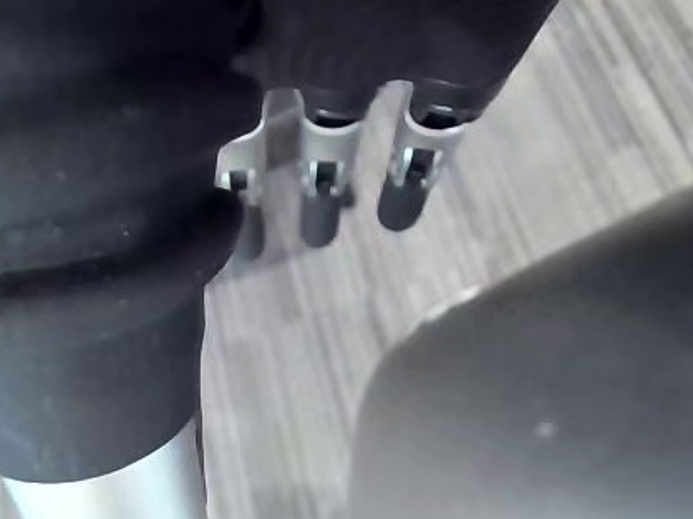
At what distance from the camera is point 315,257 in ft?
2.433

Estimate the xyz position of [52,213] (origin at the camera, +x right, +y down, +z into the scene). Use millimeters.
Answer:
(-28, -5, 46)

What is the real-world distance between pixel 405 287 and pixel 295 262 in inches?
6.54

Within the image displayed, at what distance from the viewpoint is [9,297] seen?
4.7cm

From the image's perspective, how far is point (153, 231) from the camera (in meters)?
0.056

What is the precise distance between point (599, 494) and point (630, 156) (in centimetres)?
63.5

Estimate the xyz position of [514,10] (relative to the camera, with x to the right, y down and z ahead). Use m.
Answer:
(0.024, -0.036, 0.081)

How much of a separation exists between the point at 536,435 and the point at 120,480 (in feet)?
0.495

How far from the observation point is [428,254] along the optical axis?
701 millimetres

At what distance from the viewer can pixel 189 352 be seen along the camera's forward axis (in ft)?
0.220

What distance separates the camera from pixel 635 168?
684 mm

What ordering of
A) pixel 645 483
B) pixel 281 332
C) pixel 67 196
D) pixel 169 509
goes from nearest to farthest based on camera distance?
pixel 67 196
pixel 169 509
pixel 645 483
pixel 281 332

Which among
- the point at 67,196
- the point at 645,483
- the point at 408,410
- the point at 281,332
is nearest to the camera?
the point at 67,196

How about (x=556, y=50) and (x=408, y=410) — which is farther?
(x=556, y=50)

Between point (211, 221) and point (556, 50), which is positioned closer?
point (211, 221)

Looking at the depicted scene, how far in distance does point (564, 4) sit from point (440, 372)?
2.574 ft

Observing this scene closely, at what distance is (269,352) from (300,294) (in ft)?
0.313

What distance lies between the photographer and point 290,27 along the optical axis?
6.6 cm

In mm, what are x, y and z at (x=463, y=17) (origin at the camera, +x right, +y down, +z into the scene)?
(16, -33, 77)

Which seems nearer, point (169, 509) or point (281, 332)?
point (169, 509)

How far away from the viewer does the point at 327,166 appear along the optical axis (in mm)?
155

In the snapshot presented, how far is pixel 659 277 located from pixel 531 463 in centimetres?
7.0

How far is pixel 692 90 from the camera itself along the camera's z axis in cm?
70.6
